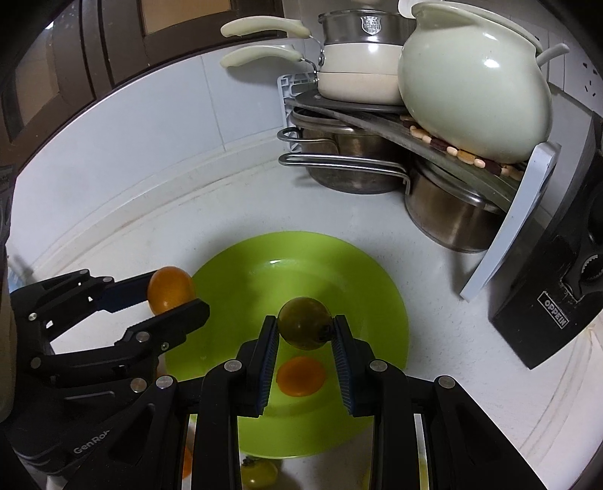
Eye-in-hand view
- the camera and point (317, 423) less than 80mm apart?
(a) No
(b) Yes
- (a) No
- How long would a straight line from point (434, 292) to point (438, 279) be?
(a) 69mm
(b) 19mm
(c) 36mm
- (b) 19mm
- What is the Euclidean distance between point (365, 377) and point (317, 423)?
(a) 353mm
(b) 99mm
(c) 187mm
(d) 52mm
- (b) 99mm
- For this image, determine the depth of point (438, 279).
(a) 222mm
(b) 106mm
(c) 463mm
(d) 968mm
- (a) 222mm
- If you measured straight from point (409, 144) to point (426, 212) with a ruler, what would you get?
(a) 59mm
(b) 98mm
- (b) 98mm
